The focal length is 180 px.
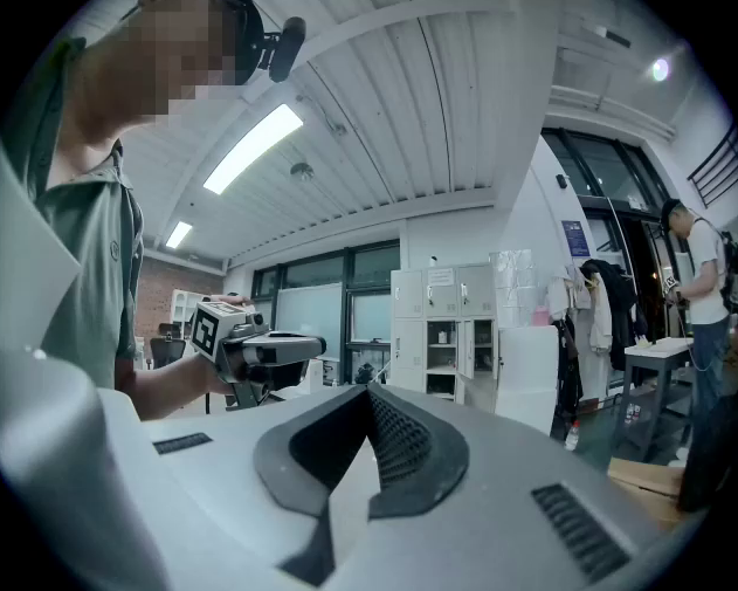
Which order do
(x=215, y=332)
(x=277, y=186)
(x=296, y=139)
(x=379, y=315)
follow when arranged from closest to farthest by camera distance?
(x=215, y=332) < (x=296, y=139) < (x=277, y=186) < (x=379, y=315)

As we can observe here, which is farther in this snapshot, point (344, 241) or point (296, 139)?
point (344, 241)

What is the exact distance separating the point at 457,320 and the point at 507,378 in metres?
0.617

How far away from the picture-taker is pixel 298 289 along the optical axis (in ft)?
9.898

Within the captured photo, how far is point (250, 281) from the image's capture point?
11.510ft

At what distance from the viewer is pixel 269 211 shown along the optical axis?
6.855 feet

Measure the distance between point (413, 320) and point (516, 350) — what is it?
0.872 meters

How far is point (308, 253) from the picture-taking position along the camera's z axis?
2.900m

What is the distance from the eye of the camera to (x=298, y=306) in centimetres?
294.7

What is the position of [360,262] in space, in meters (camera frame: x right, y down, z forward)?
(-0.125, -0.502, 2.676)

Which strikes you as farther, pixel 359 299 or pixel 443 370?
pixel 359 299

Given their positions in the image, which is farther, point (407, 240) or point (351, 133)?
point (407, 240)

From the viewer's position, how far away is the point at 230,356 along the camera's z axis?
0.636 ft

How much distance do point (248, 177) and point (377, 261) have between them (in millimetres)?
1937

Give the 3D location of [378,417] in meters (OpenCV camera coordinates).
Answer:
(0.006, 0.072, 0.092)

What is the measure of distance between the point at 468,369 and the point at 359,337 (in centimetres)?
158.9

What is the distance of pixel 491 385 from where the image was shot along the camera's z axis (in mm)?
1126

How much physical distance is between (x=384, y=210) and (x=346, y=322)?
160.2cm

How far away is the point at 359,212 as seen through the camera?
2286 millimetres

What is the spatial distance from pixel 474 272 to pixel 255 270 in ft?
13.642

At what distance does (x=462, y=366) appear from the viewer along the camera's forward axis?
3.850ft

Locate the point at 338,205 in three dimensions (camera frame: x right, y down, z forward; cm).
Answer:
(-39.1, -116.1, 211.8)

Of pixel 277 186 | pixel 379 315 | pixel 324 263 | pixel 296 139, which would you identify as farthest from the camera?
pixel 324 263
